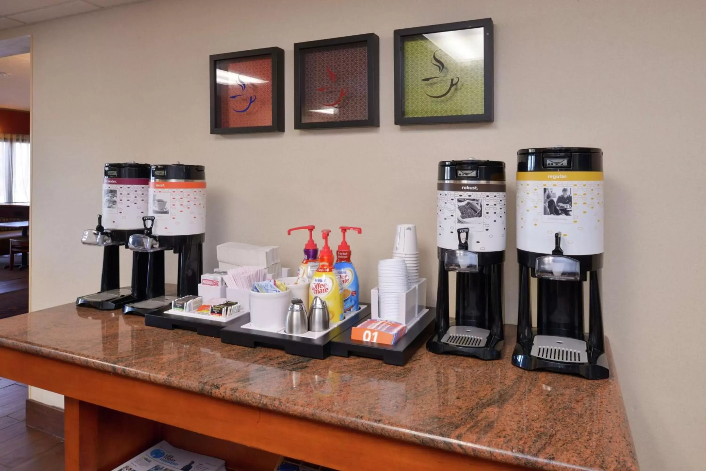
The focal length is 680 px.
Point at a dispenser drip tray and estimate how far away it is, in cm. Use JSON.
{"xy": [559, 349], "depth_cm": 188.4}
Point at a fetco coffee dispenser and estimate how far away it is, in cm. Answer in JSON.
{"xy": [561, 259], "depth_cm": 180.8}
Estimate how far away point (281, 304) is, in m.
2.061
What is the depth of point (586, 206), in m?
1.833
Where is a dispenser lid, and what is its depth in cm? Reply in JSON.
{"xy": [560, 159], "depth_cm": 184.9}
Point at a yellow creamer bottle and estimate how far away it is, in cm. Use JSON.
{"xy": [327, 282], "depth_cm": 212.2}
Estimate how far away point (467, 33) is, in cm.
227.6
